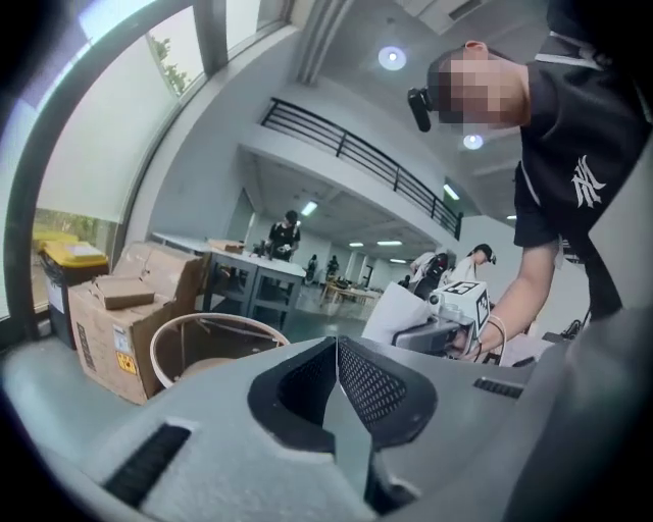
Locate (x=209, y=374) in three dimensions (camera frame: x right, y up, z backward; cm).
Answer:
(-6.0, -5.6, -5.4)

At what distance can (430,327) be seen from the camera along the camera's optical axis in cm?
16.8

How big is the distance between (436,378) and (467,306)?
19.3 centimetres

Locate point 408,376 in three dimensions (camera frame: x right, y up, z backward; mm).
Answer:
(35, -52, -56)

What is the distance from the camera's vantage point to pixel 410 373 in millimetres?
58

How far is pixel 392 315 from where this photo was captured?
0.158m

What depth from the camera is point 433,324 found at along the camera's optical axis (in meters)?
0.178

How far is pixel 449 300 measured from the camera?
8.26 inches

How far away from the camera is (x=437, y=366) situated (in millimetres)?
62

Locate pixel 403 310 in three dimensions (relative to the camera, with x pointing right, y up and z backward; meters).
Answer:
(0.080, -0.054, -0.157)

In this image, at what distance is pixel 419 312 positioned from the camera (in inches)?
6.28

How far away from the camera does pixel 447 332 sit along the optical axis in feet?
0.540

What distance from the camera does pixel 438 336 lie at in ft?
0.521

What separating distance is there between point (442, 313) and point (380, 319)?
0.130 meters
